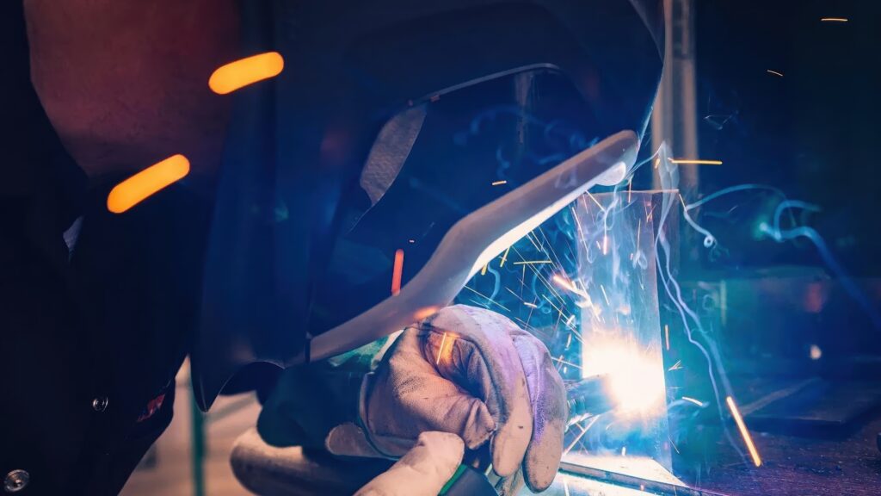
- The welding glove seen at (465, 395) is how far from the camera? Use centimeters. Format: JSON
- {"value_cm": 40}
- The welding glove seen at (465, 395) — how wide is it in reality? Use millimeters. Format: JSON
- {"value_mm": 125}
